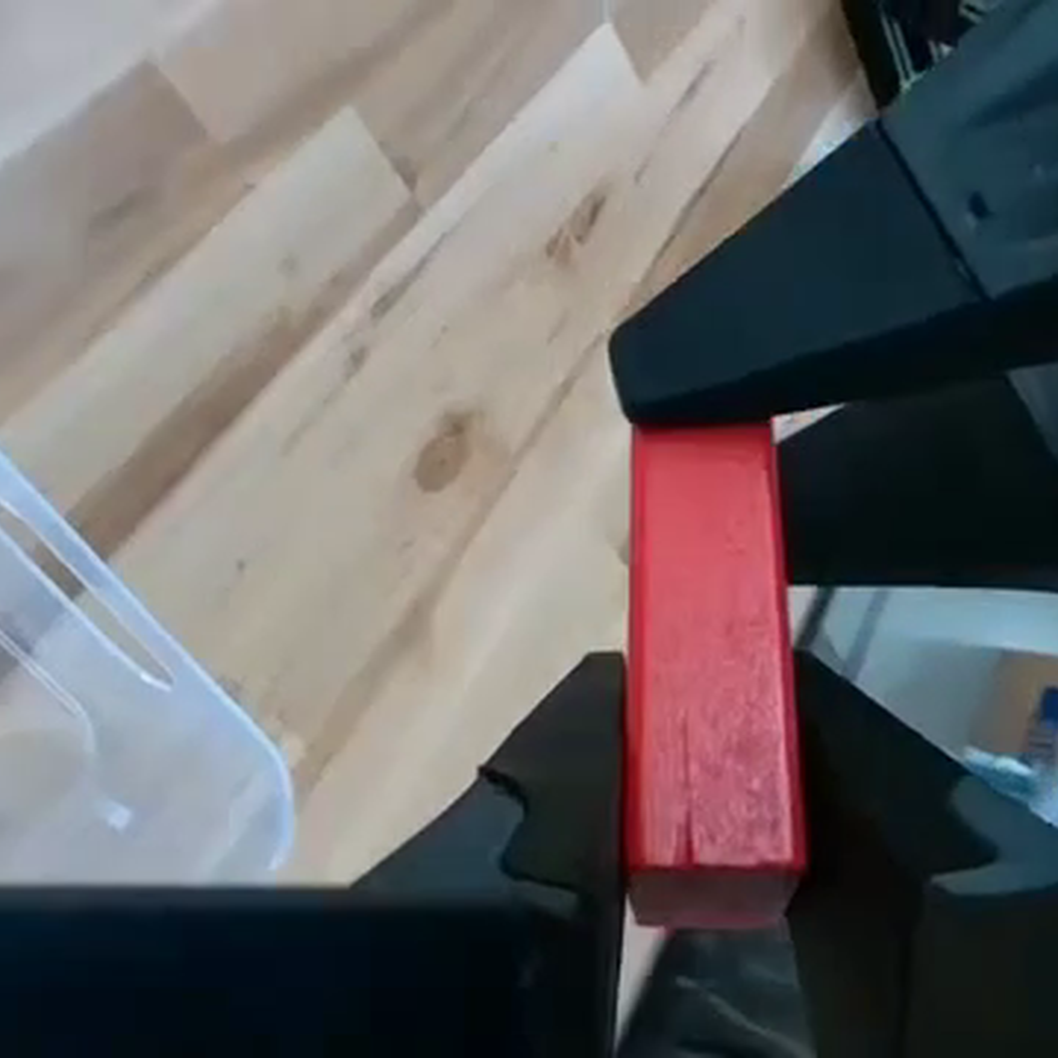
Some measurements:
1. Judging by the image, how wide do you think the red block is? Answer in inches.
0.6 inches
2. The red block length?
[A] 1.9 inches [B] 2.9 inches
A
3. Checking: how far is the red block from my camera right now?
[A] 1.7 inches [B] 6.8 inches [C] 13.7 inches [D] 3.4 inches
D
